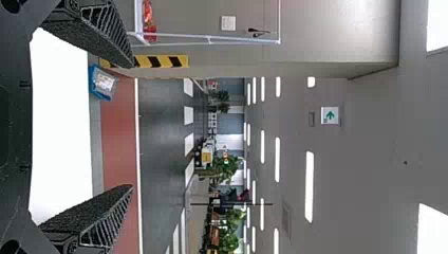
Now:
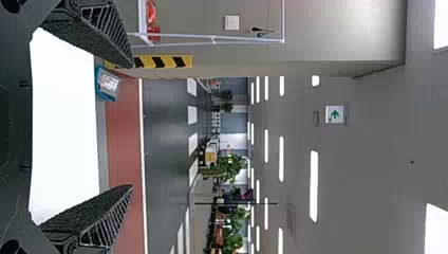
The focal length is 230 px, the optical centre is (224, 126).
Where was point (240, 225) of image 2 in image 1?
[236, 226]
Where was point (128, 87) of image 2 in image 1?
[124, 86]
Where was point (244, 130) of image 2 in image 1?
[240, 131]
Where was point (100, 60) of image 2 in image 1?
[96, 60]
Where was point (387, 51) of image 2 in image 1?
[381, 53]
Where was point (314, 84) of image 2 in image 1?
[310, 85]
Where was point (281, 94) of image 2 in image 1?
[277, 95]
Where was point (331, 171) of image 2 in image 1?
[326, 172]
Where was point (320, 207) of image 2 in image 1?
[316, 208]
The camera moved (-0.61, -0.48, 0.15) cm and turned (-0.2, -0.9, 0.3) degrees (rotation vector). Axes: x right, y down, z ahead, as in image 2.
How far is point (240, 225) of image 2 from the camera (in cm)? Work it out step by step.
Same point in image 1: (236, 226)
Lens distortion: small
With the camera's turn undone = (236, 226) rotated by (0.2, 0.9, -0.3) degrees = (240, 225)
Disparity in x = 240 − 240 = 0 px, too small to triangulate
Depth by eye ≈ 1247.1 cm
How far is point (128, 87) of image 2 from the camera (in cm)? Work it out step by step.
Same point in image 1: (124, 86)
Lens distortion: small
With the camera's turn undone = (124, 86) rotated by (0.2, 0.9, -0.3) degrees = (128, 86)
Disparity in y = 86 − 87 = -1 px, too small to triangulate
Depth by eye ≈ 273.8 cm
